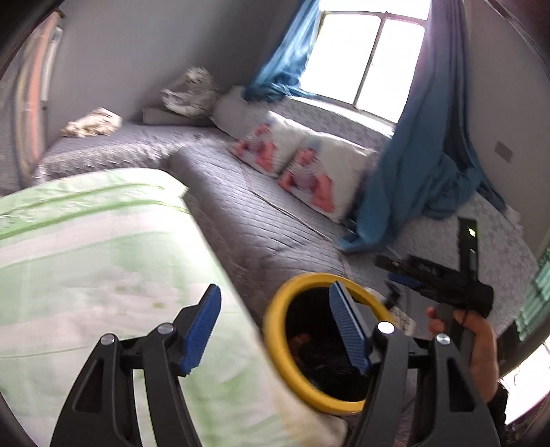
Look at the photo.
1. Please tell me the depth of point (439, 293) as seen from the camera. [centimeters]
18.3 cm.
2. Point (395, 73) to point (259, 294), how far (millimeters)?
1763 mm.
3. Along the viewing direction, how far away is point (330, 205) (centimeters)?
91.4 cm.
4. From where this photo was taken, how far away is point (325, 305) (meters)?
0.410 m.
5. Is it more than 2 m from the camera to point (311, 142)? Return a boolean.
False
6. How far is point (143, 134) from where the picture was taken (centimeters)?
120.9 cm.
